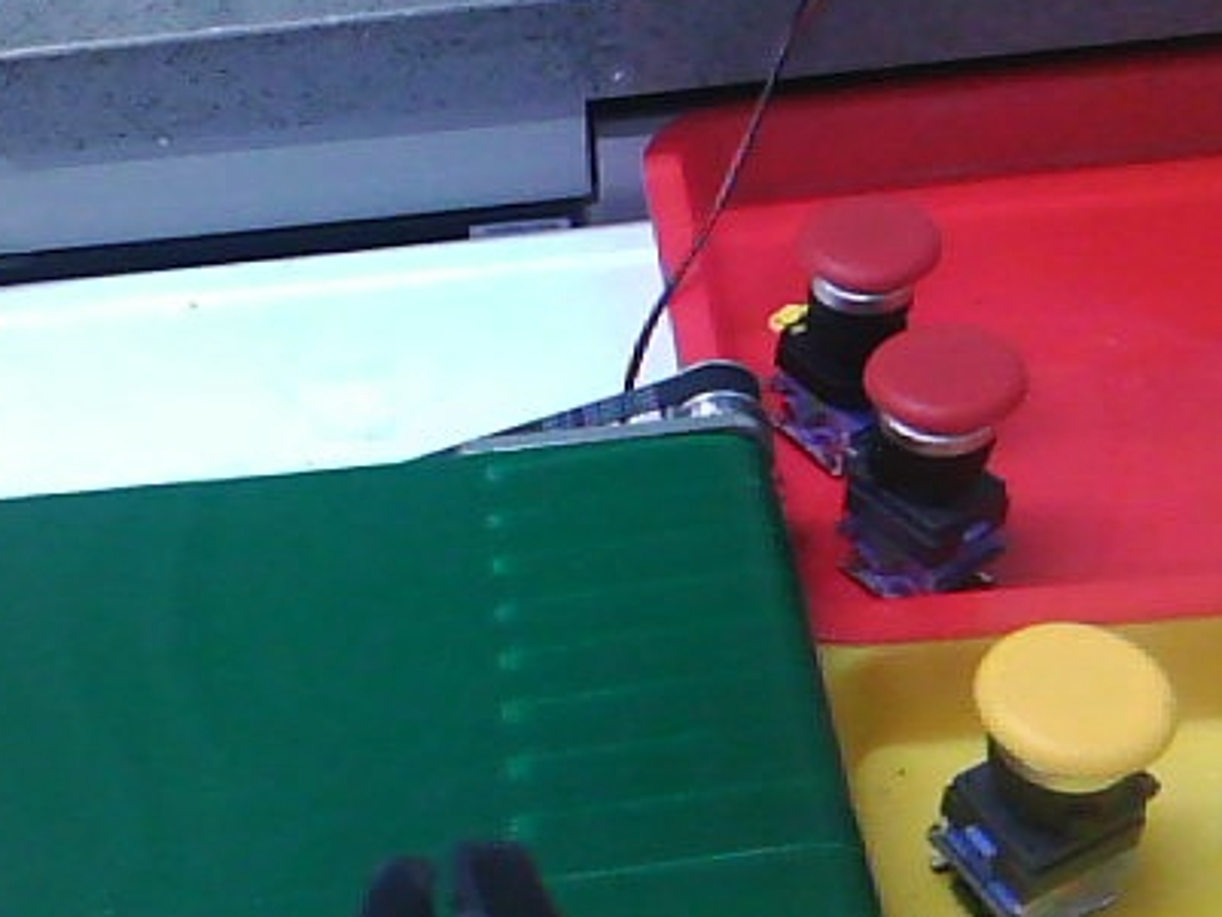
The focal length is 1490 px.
Which of the yellow button at [1071, 696] and the red plastic tray at [1186, 223] is at the front, depth-wise? -> the yellow button
How wide is the yellow button at [1071, 696], so I know how far to open the claw? -> around 4 cm
